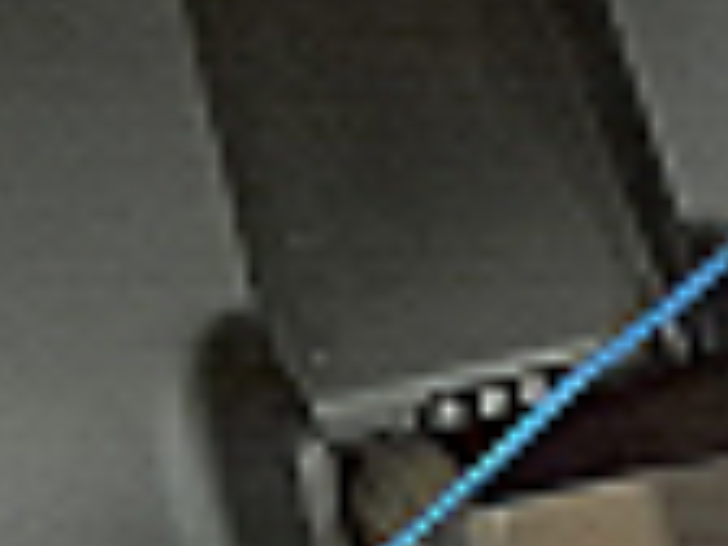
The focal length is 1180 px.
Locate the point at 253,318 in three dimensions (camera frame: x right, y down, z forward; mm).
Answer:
(-39, 16, 428)

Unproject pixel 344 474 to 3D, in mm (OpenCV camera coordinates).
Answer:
(-5, 64, 382)

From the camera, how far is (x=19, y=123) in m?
0.431

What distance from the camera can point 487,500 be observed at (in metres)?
0.327

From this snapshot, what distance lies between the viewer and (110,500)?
405 millimetres

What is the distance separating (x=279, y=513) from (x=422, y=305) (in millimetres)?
120

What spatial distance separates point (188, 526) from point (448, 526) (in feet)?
0.356

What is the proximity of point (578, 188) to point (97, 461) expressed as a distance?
0.240m

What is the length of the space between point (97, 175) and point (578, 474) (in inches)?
8.56

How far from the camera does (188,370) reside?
1.376 feet

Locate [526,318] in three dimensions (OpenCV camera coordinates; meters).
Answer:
(0.069, 0.019, 0.490)

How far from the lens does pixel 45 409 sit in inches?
16.08

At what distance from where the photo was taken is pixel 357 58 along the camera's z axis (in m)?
0.514

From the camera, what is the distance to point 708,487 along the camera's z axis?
24.4cm

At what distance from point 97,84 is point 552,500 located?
24.2 cm

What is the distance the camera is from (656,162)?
50.7cm

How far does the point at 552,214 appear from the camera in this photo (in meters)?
0.513
